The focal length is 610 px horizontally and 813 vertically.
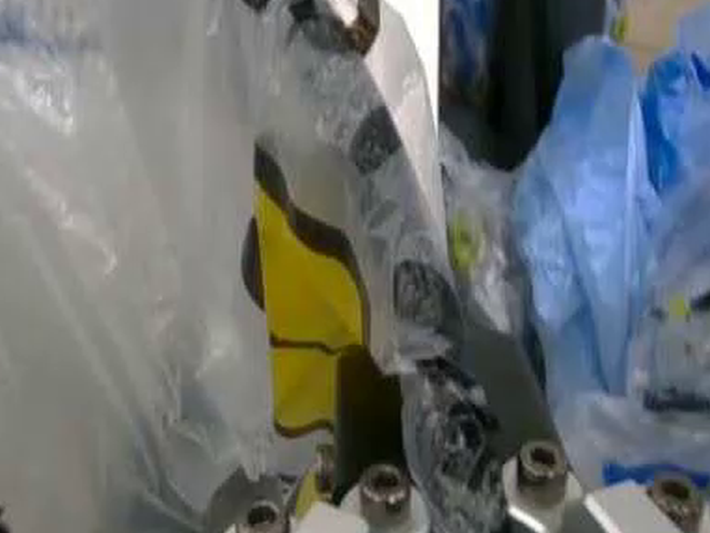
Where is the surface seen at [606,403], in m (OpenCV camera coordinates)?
(0.220, 0.090, 0.526)

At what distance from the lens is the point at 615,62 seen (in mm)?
651

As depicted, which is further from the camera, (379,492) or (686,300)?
(686,300)

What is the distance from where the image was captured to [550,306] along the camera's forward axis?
0.663m

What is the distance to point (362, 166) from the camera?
0.307 ft

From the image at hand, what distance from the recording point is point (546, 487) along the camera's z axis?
0.088 m

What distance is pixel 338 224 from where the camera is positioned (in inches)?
4.07

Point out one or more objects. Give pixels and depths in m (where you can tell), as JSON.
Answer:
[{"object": "garbage bag", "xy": [40, 204]}, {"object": "bluish bags", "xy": [692, 241], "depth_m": 0.586}]

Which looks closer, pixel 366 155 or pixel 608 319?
pixel 366 155

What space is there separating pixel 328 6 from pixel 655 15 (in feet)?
7.394

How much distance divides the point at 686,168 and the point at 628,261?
103 mm

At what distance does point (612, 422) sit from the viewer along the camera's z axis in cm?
52.0

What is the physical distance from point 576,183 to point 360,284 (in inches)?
23.87

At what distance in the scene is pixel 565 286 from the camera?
2.162ft

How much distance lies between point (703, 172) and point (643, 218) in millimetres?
64

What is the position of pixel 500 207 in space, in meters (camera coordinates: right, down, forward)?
(0.170, -0.051, 0.715)

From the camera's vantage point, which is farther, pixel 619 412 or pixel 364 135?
pixel 619 412

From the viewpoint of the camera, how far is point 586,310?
2.164 feet
